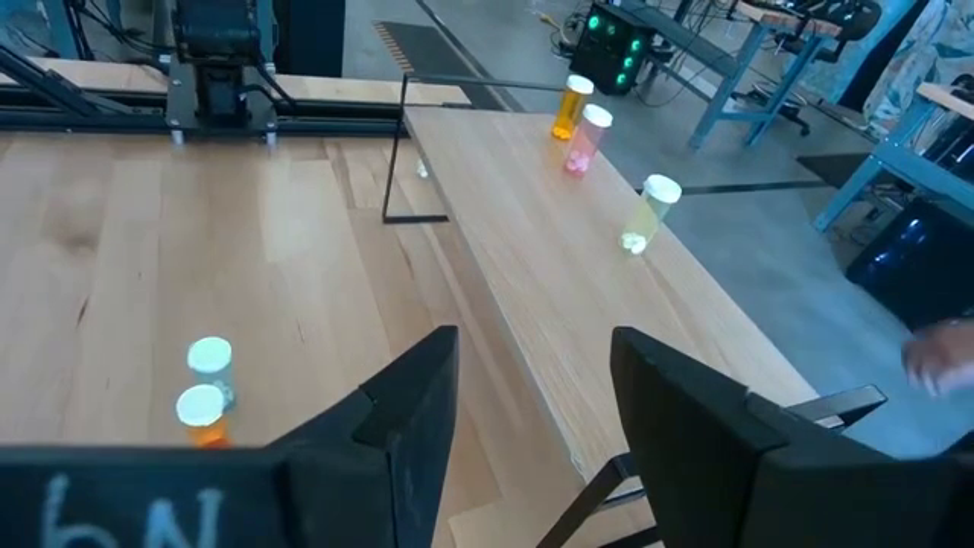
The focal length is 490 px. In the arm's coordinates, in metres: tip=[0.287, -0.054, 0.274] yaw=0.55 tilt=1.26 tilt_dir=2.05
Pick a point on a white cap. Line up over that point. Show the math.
White cap: pixel (201, 401)
Going straight down, the gripper lands: below the image
Gap right in the image ≈ -0.150 m
Gap up in the image ≈ 0.115 m
Image right, in the arm's axes = (cos(yaw), sin(yaw)) = (cos(0.55), sin(0.55)) = (0.853, 0.523)
Image up, in the arm's axes = (-sin(yaw), cos(yaw)) = (-0.523, 0.853)
Move = gap right * image right + gap up * image up = -0.150 * (0.853, 0.523) + 0.115 * (-0.523, 0.853) = (-0.188, 0.020) m
Goal = tip + move = (0.287, -0.054) + (-0.188, 0.020) = (0.099, -0.034) m
Length of the move = sqrt((-0.188)^2 + 0.020^2) = 0.189 m
Lined up already (within 0.02 m)? 0.189 >= 0.02, so no
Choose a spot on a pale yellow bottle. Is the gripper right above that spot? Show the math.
Pale yellow bottle: pixel (661, 195)
Going straight down, the gripper lands: below the image
Gap right in the image ≈ 0.137 m
Gap up in the image ≈ 0.239 m
Image right, in the arm's axes = (cos(yaw), sin(yaw)) = (cos(0.55), sin(0.55)) = (0.853, 0.523)
Image up, in the arm's axes = (-sin(yaw), cos(yaw)) = (-0.523, 0.853)
Move = gap right * image right + gap up * image up = 0.137 * (0.853, 0.523) + 0.239 * (-0.523, 0.853) = (-0.008, 0.276) m
Goal = tip + move = (0.287, -0.054) + (-0.008, 0.276) = (0.279, 0.222) m
Length of the move = sqrt((-0.008)^2 + 0.276^2) = 0.276 m
Lined up (within 0.02 m)? 0.276 >= 0.02, so no
